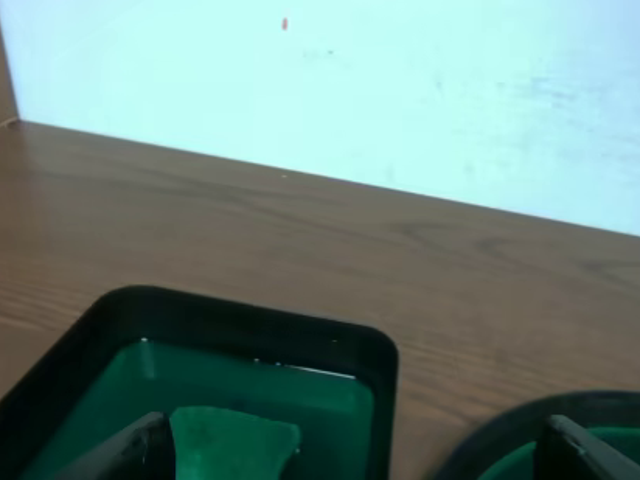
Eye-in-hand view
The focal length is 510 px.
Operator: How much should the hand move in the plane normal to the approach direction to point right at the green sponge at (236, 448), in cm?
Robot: left 5.7, then down 11.4
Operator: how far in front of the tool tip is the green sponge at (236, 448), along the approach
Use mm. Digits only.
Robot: 107
